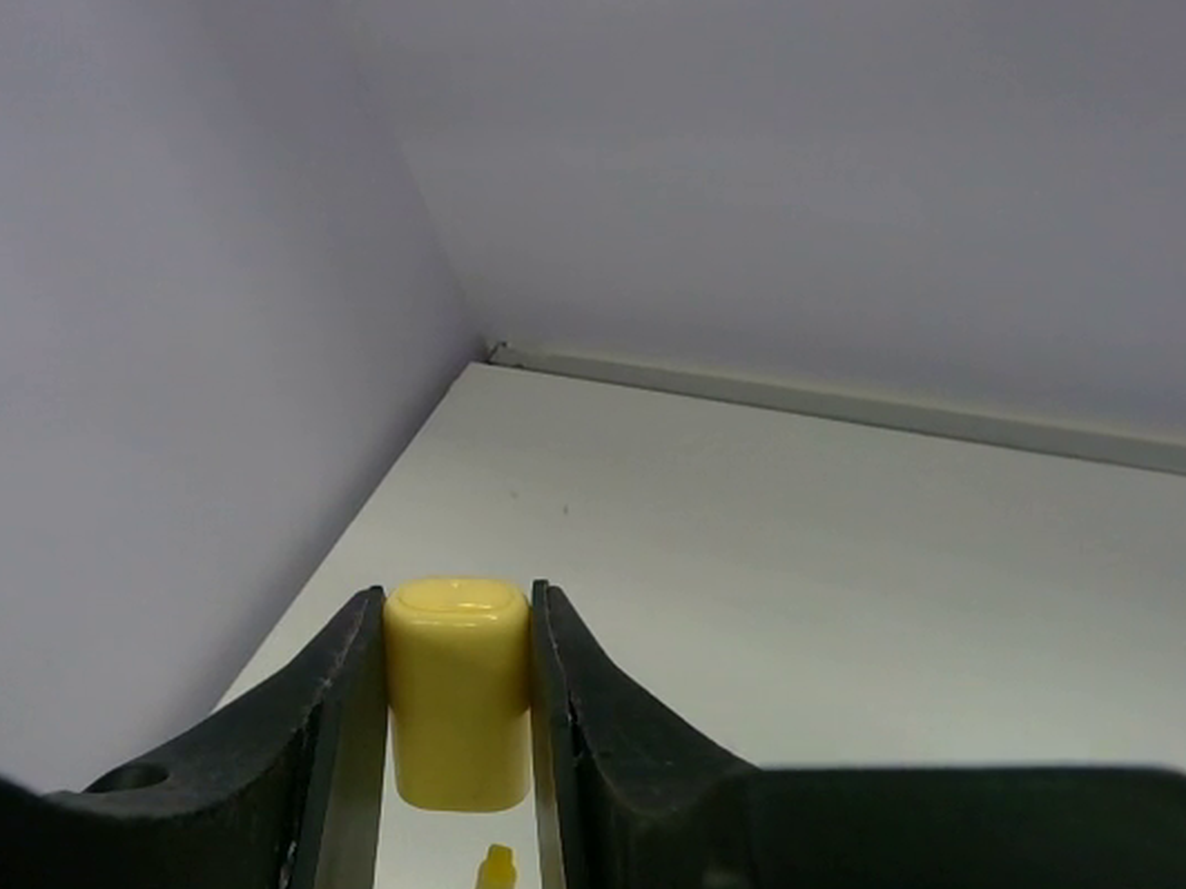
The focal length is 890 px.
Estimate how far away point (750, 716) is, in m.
0.525
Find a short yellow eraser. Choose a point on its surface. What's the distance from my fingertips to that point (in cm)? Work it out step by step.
Where the fingertips would meet: pixel (461, 610), depth ≈ 14.9 cm
Short yellow eraser: pixel (455, 633), depth ≈ 13.4 cm
Ahead = object depth - fingertip depth = 13.4 - 14.9 = -1.5 cm
Right of the fingertips ≈ 0.0 cm
Down from the fingertips ≈ 0.2 cm
Distance = √(ahead² + right² + down²) = √((-1.5)² + 0.0² + 0.2²) = 1.5 cm
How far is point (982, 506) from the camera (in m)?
0.562
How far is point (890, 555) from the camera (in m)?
0.563
